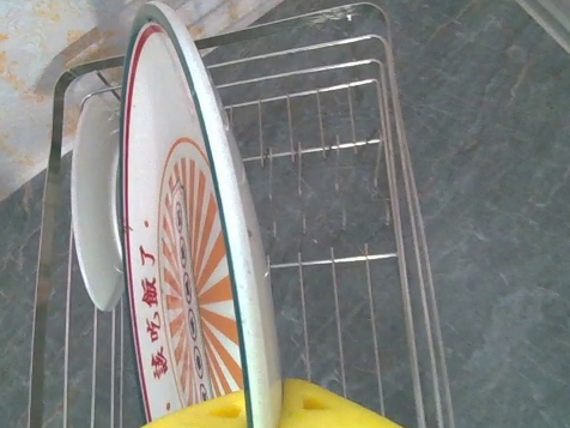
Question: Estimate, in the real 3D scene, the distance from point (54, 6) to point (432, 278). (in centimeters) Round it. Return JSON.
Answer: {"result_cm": 41}

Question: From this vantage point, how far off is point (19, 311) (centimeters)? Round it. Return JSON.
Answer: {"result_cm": 51}

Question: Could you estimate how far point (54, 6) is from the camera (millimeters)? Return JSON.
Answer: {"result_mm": 400}

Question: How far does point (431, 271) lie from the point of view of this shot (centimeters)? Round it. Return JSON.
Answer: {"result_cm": 42}

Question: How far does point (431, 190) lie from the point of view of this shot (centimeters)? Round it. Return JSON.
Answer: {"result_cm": 44}

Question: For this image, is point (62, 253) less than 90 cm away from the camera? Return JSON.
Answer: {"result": true}

